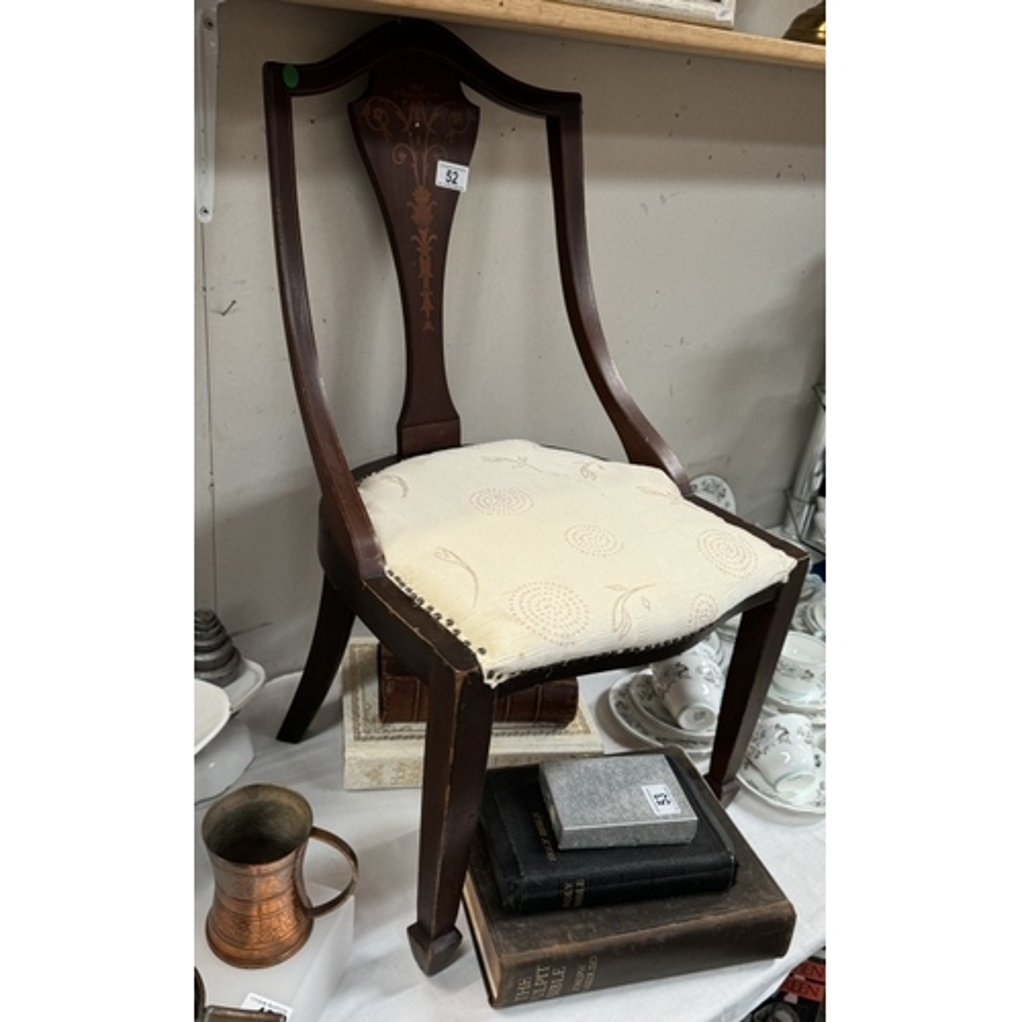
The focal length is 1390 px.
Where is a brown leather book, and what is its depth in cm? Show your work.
Position in the image: (624, 931)
Edges: (477, 951), (792, 906)
Size in the image = sqrt((792 - 477)^2 + (951 - 906)^2) = 318 px
Physical size: about 26.8 cm
Depth = focal length * physical size / size in the image = 1390 * 26.8 / 318 = 117.1 cm
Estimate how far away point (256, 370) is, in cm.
142.2
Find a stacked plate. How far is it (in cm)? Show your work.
Position in the image: (655, 714)
Edges: (618, 722), (724, 661)
Size in the image = sqrt((724 - 618)^2 + (722 - 661)^2) = 122 px
Physical size: about 13.4 cm
Depth = focal length * physical size / size in the image = 1390 * 13.4 / 122 = 152.7 cm
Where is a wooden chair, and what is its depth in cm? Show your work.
Position in the image: (509, 503)
Edges: (379, 29), (452, 953)
Size in the image = sqrt((452 - 379)^2 + (953 - 29)^2) = 927 px
Physical size: about 81.6 cm
Depth = focal length * physical size / size in the image = 1390 * 81.6 / 927 = 122.4 cm
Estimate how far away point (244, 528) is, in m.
1.49
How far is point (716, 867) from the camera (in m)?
1.20
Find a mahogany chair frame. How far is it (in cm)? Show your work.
Position in the image: (428, 428)
Edges: (395, 27), (452, 951)
Size in the image = sqrt((452 - 395)^2 + (951 - 27)^2) = 926 px
Physical size: about 86.7 cm
Depth = focal length * physical size / size in the image = 1390 * 86.7 / 926 = 130.1 cm
